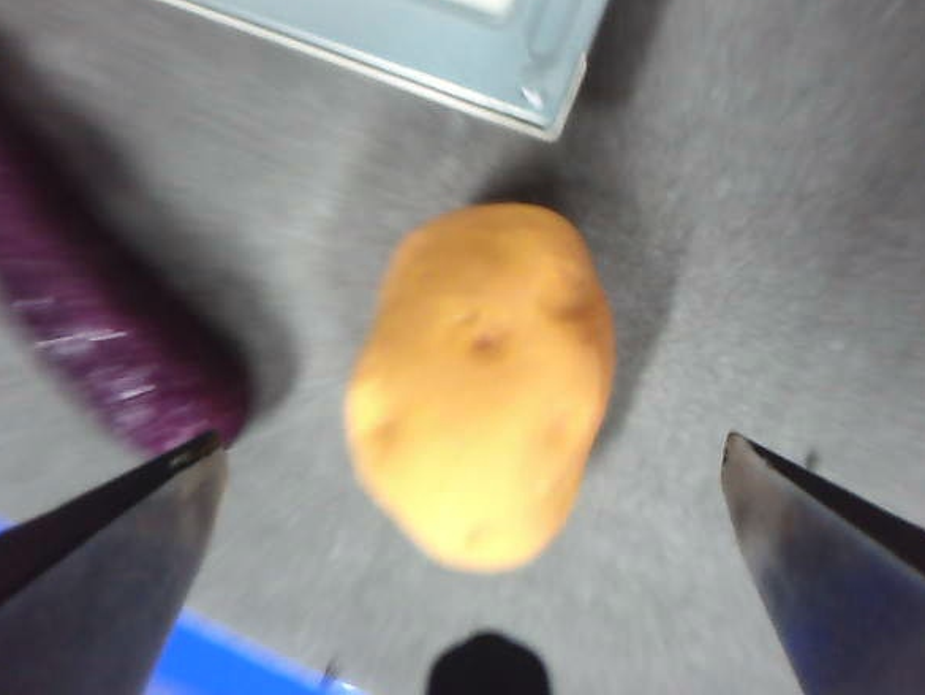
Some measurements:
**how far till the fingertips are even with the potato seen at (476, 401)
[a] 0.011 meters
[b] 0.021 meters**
b

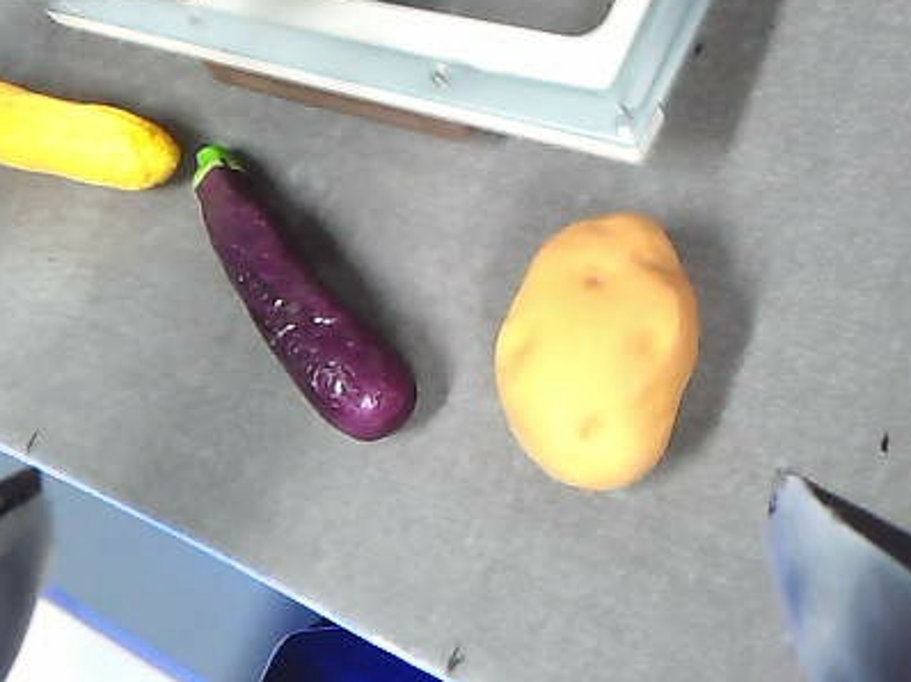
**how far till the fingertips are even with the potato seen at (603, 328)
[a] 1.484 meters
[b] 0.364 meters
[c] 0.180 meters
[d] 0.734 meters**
c

